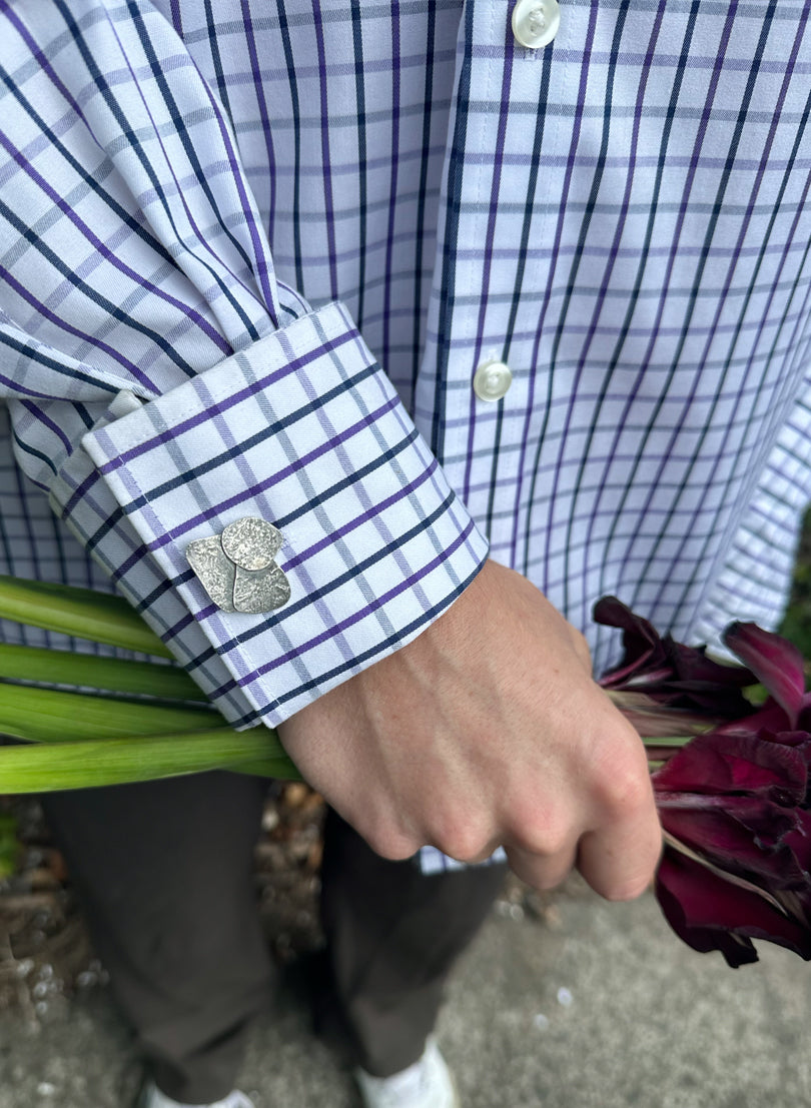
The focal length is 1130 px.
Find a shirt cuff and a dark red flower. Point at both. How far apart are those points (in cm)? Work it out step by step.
Shirt cuff: pixel (293, 479), depth ≈ 26.7 cm
Dark red flower: pixel (671, 667), depth ≈ 33.7 cm
Gap across the image ≈ 11.7 cm
Depth gap = 33.7 − 26.7 = 7.0 cm
Total distance = √(gap across the image² + depth gap²) = √(11.7² + 7.0²) = 13.6 cm
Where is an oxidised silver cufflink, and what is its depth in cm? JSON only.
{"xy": [241, 567], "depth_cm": 26.6}
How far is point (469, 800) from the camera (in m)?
0.276
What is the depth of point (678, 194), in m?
0.296
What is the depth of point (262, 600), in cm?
26.8
